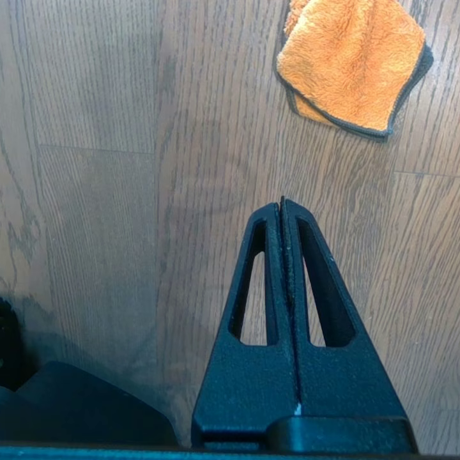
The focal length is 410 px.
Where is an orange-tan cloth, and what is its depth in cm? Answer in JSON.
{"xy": [354, 58], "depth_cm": 36.0}
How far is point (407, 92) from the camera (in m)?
0.397
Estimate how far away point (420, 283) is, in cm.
47.8
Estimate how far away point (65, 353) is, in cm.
54.5
